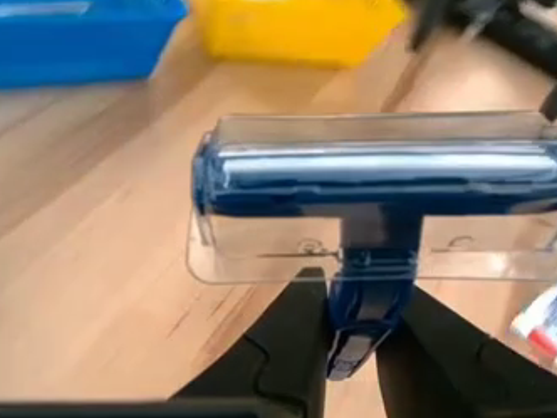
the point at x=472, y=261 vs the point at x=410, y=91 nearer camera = point at x=472, y=261
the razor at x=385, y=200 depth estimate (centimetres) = 6.3
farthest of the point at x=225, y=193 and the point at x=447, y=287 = point at x=447, y=287
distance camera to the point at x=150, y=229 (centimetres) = 29.0
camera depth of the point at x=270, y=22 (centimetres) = 37.4
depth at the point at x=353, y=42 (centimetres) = 40.8
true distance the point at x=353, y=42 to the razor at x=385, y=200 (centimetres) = 37.0
